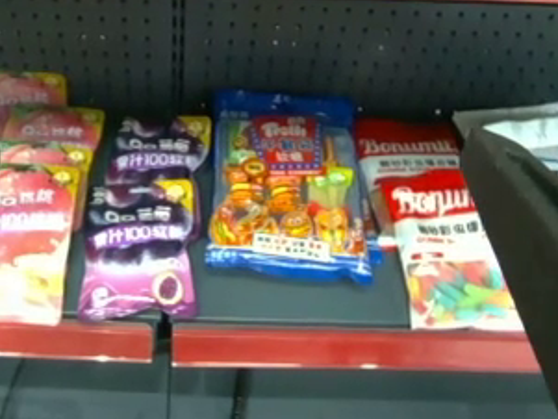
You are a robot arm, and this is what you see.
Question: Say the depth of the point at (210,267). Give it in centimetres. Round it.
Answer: 59 centimeters

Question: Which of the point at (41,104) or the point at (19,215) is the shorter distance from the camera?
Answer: the point at (19,215)

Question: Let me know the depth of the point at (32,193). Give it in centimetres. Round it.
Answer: 57 centimeters

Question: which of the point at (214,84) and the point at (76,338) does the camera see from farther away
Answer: the point at (214,84)

